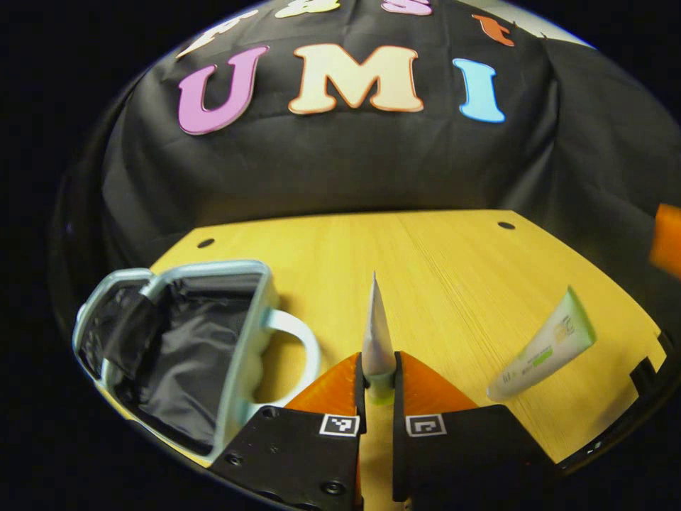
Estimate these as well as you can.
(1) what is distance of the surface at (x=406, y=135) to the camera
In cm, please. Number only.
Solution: 50.3
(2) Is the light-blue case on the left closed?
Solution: No, the light-blue case is open.
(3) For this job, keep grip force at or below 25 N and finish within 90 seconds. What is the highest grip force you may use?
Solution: The highest grip force I may use is 25 N.
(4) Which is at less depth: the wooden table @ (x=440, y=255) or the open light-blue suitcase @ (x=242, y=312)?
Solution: open light-blue suitcase
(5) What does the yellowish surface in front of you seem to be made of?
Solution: Light-coloured wood
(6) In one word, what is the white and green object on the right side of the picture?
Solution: Tube
